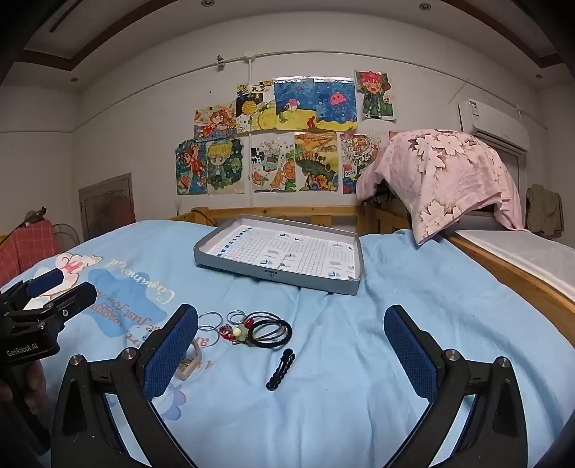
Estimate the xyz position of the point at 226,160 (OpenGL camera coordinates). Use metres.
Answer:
(-0.396, 0.514, -1.284)

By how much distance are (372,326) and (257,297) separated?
0.20 metres

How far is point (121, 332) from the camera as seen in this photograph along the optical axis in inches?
9.03

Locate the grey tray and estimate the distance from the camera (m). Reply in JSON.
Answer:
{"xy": [276, 279], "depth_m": 0.408}

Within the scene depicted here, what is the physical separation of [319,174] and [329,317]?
43.15 inches

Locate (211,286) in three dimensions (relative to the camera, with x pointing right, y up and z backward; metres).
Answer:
(-0.149, -0.084, -0.401)

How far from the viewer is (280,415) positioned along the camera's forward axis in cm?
15.8

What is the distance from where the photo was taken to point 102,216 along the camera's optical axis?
1.49 metres

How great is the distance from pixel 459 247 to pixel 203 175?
1399 mm

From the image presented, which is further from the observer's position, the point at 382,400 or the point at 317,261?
the point at 317,261

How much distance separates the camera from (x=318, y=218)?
4.227 ft

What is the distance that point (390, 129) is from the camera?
1141 mm

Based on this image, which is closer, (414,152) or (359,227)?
(414,152)

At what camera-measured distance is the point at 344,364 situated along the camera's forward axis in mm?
215

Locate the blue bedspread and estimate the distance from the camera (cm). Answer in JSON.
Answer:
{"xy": [359, 377], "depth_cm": 19.3}

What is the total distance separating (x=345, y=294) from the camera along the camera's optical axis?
381 mm

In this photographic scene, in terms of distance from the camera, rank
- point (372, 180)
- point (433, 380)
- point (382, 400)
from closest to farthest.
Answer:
point (433, 380) < point (382, 400) < point (372, 180)

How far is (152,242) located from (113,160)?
1612mm

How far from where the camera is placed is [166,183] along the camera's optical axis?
4.444 feet
